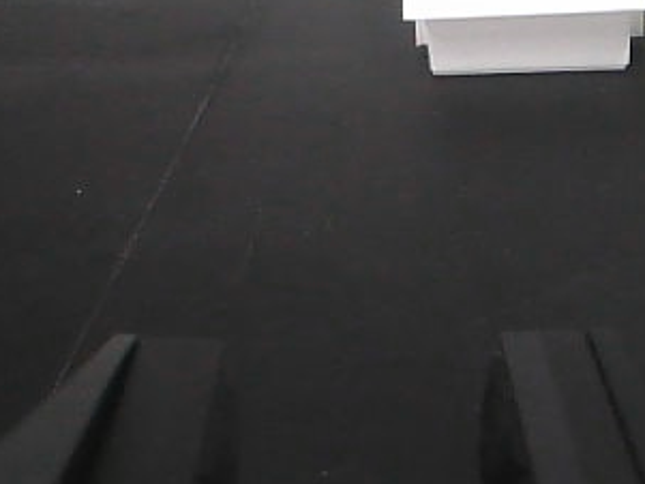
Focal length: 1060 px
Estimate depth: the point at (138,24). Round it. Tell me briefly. From where the picture was taken, the point at (138,24) is about 0.81 metres away.
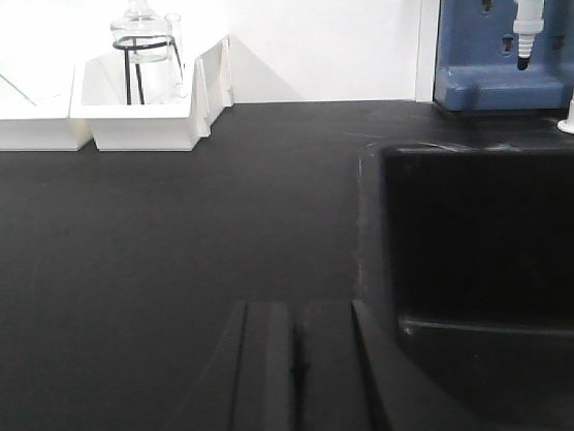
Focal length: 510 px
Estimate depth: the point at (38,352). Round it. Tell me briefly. From where the picture was taken, the point at (38,352) is about 0.35 metres away.
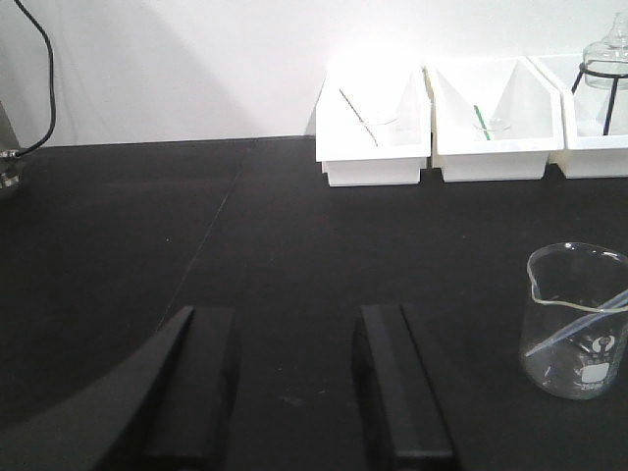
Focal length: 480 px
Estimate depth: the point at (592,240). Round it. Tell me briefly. From where the picture was taken, the point at (592,240) is about 0.50 metres away.
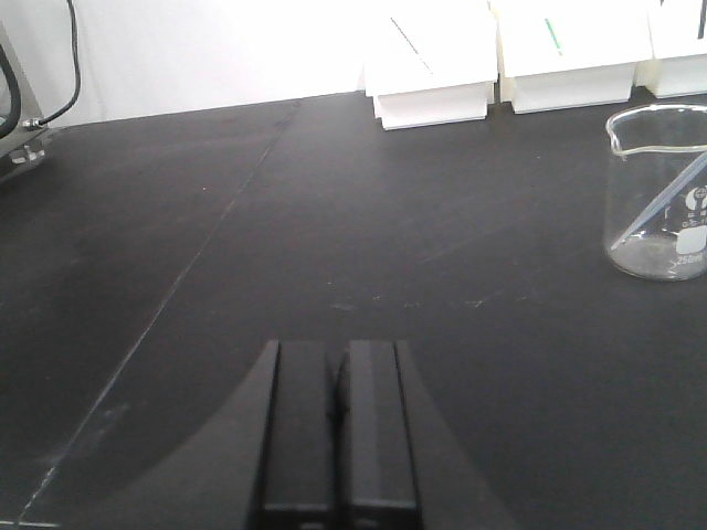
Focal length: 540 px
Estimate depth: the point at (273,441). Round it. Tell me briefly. From where the picture was taken, the point at (273,441) is about 0.08 metres away.
